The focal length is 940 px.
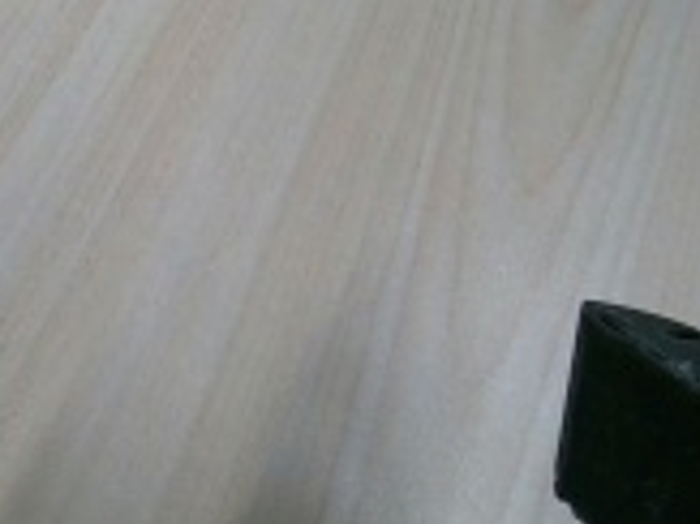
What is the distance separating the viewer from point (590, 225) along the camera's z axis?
0.558 feet

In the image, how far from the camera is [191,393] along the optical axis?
13.3 cm

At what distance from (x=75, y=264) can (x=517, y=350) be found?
0.233ft

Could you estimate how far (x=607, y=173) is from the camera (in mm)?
176

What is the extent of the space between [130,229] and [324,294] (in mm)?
32

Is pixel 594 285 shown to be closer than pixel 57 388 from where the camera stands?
No

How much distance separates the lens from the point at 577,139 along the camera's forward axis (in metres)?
0.18

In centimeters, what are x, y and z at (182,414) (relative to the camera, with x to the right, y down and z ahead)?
(-2.4, 2.2, 13.1)

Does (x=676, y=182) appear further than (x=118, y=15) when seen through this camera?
Yes

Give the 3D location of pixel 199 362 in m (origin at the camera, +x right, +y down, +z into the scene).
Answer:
(-0.022, 0.015, 0.136)

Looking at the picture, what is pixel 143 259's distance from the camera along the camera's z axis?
0.458 ft

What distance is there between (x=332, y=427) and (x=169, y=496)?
2.7cm

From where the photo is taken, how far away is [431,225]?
6.27 inches

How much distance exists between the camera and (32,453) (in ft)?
0.40

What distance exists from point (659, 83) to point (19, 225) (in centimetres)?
12.3

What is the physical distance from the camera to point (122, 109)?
149 millimetres

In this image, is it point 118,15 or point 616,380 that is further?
point 118,15

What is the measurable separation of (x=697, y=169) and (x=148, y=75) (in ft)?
0.33

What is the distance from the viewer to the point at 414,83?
171 mm

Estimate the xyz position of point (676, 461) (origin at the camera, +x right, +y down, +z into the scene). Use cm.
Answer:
(2.4, 1.5, 7.5)

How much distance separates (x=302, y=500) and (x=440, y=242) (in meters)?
0.05

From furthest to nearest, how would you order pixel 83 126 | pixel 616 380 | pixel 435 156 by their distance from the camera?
1. pixel 435 156
2. pixel 83 126
3. pixel 616 380

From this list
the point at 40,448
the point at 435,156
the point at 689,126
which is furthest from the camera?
the point at 689,126
